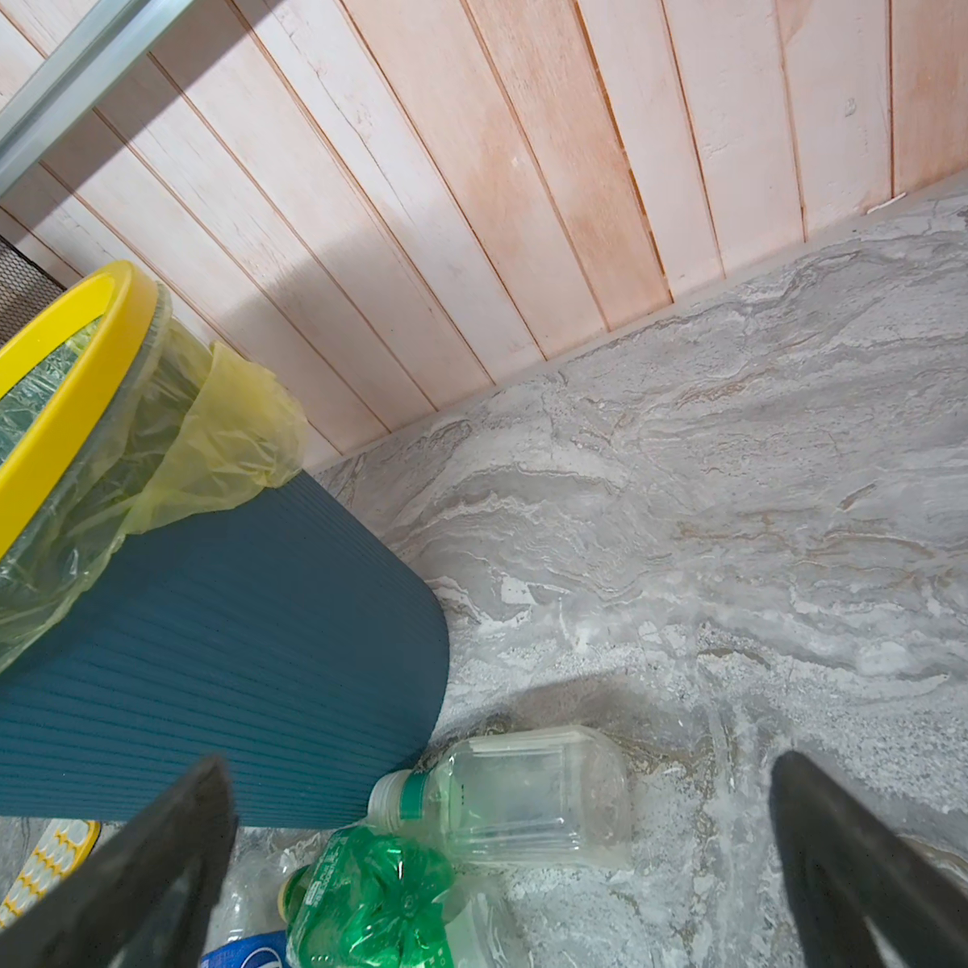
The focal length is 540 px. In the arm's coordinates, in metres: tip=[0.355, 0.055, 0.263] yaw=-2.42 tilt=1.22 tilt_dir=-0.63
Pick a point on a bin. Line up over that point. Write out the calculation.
Bin: at (254, 636)
Spot straight below the gripper: (755, 891)
Gap right in the image: about -0.177 m
Gap up in the image: about 0.093 m
Image right, in the arm's axes = (cos(yaw), sin(yaw)) = (cos(-2.42), sin(-2.42)) = (-0.751, -0.661)
Image up, in the arm's axes = (-sin(yaw), cos(yaw)) = (0.661, -0.751)
Move = gap right * image right + gap up * image up = -0.177 * (-0.751, -0.661) + 0.093 * (0.661, -0.751) = (0.194, 0.047) m
Goal = tip + move = (0.355, 0.055) + (0.194, 0.047) = (0.549, 0.102) m
Length of the move = sqrt(0.194^2 + 0.047^2) = 0.200 m
Lined up before the move (within 0.02 m)? 0.200 >= 0.02, so no
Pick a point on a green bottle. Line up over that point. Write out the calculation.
Green bottle: at (377, 905)
Spot straight below the gripper: (755, 891)
Gap right in the image: about -0.159 m
Gap up in the image: about -0.003 m
Image right, in the arm's axes = (cos(yaw), sin(yaw)) = (cos(-2.42), sin(-2.42)) = (-0.751, -0.661)
Image up, in the arm's axes = (-sin(yaw), cos(yaw)) = (0.661, -0.751)
Move = gap right * image right + gap up * image up = -0.159 * (-0.751, -0.661) + (-0.003) * (0.661, -0.751) = (0.117, 0.107) m
Goal = tip + move = (0.355, 0.055) + (0.117, 0.107) = (0.472, 0.162) m
Length of the move = sqrt(0.117^2 + 0.107^2) = 0.159 m
Lined up before the move (within 0.02 m)? 0.159 >= 0.02, so no
